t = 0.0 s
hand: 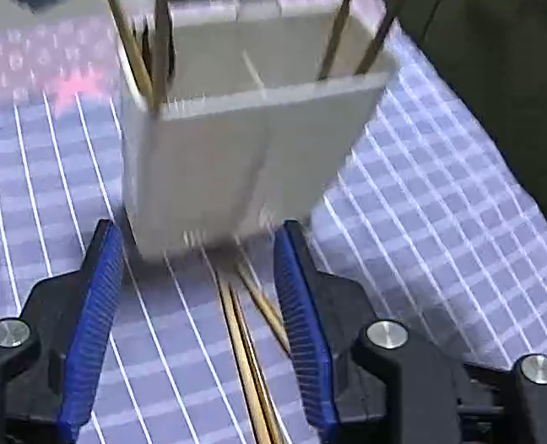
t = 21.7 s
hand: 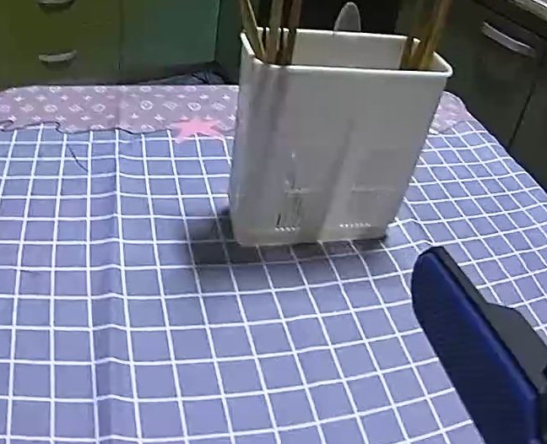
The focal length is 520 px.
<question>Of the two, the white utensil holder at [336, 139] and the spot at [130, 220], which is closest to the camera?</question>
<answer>white utensil holder at [336, 139]</answer>
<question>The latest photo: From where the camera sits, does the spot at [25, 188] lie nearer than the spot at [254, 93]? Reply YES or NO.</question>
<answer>NO.</answer>
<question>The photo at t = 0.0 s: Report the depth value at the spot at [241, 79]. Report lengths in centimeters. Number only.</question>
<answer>29.7</answer>
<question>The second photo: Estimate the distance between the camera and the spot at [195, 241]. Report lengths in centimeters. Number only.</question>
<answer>40.7</answer>
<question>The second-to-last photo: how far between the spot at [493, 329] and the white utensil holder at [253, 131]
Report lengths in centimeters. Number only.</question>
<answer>26.6</answer>
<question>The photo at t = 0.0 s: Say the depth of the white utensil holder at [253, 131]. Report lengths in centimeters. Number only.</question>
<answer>25.2</answer>
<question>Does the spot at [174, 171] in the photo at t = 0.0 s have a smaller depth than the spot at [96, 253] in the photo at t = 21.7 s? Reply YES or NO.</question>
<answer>YES.</answer>
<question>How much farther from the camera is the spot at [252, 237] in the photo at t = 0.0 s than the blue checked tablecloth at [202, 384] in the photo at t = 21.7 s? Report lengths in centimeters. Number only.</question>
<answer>6.3</answer>
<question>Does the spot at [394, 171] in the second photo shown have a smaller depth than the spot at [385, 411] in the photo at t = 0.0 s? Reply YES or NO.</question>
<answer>NO.</answer>
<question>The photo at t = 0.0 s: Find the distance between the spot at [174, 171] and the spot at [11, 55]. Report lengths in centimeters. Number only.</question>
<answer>26.5</answer>
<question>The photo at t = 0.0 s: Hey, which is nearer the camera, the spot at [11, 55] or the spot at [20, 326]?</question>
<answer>spot at [20, 326]</answer>
